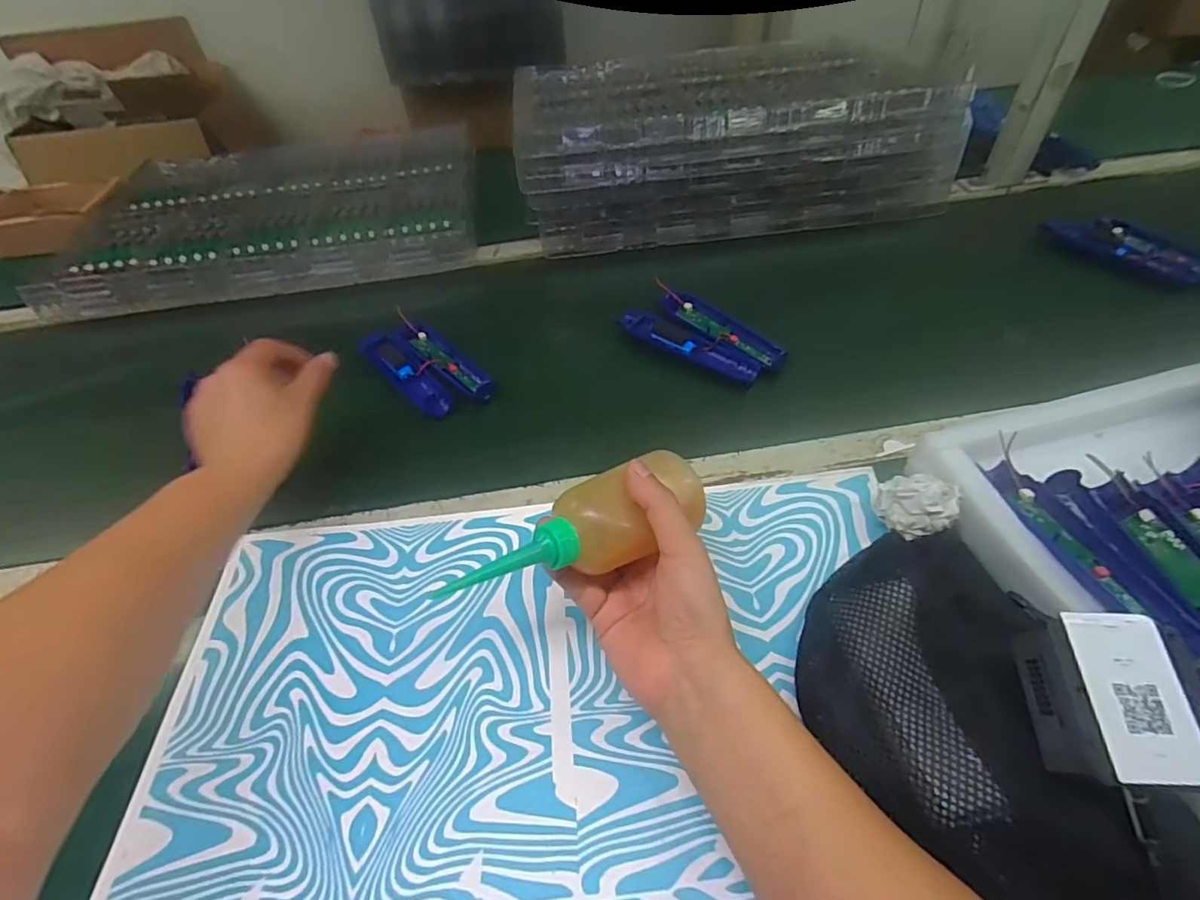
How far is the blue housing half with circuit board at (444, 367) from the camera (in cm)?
62.8
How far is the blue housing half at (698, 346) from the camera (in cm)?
63.0
